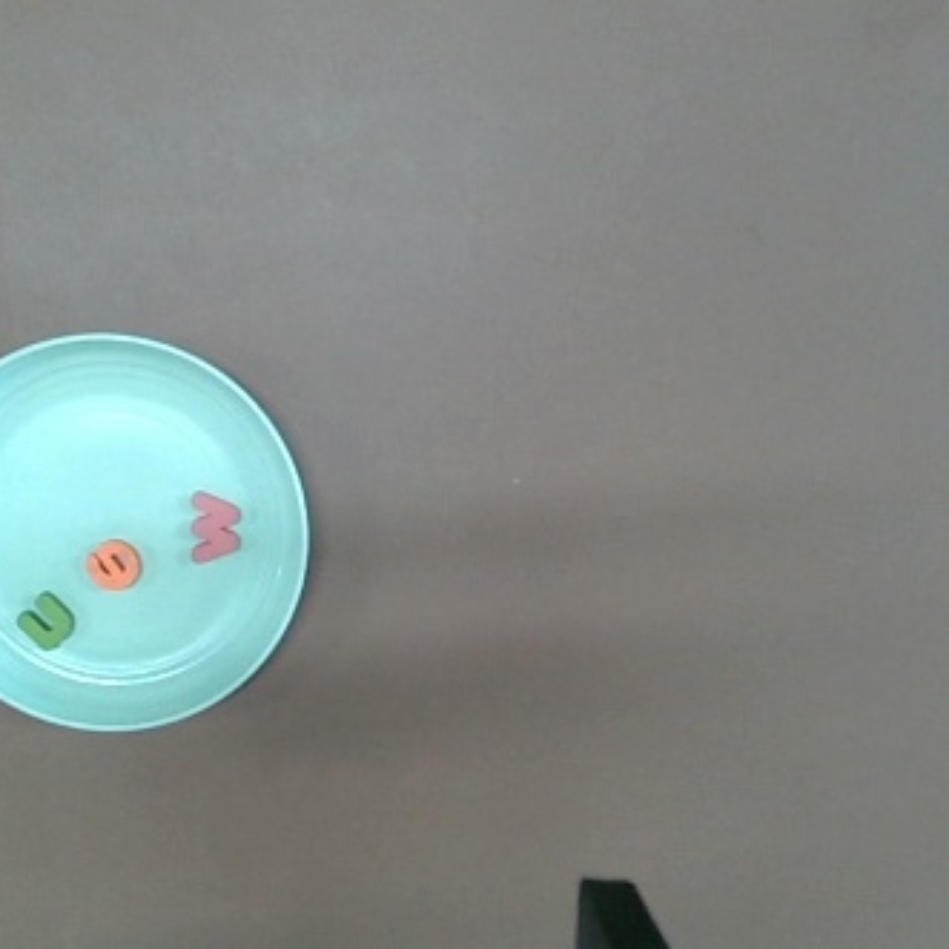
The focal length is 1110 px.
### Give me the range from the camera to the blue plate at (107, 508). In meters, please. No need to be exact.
0.56 m

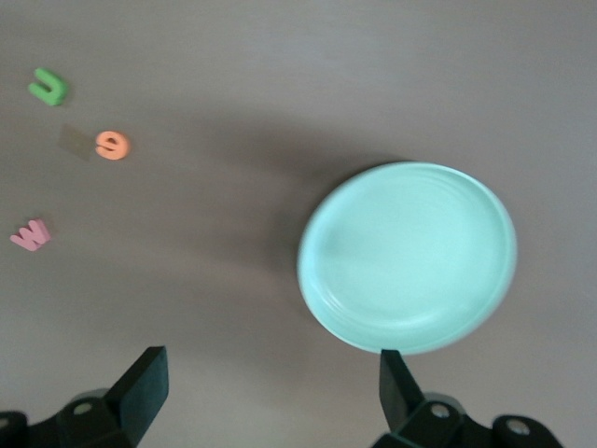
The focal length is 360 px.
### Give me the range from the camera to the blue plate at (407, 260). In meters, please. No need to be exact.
0.36 m

